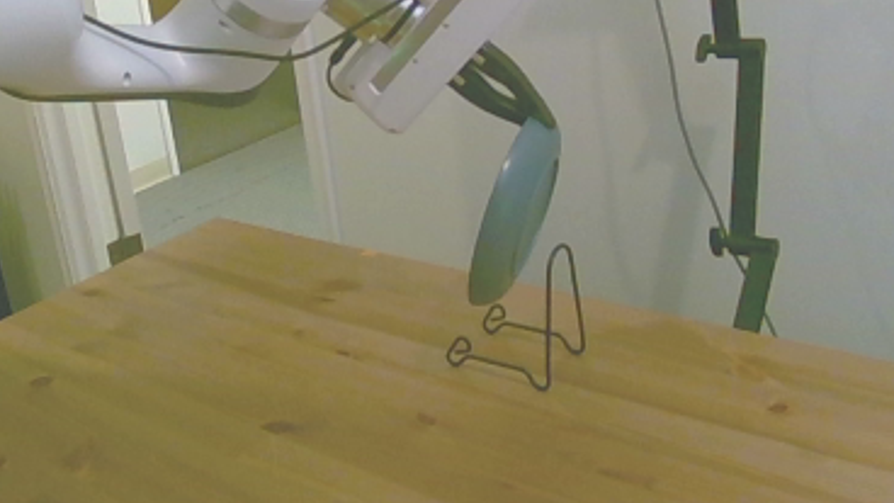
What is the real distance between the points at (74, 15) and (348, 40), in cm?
31.4
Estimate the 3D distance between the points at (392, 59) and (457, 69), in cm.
5.8
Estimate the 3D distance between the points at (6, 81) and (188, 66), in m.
0.189
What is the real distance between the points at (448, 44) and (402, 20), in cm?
4.7
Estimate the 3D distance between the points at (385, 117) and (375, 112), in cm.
1.0
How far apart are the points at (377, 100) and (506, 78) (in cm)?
11.8
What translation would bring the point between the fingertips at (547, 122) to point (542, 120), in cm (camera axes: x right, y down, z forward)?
-0.7, -0.2, -1.2
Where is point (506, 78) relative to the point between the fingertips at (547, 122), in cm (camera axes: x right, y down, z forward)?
-4.0, -3.8, -2.3
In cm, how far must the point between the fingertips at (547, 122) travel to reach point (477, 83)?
7.4
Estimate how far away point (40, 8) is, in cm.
56.6
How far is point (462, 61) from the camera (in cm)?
84.3
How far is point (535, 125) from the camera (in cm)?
84.6
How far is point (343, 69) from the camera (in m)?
0.876
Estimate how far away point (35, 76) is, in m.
0.611
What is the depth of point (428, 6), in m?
0.813
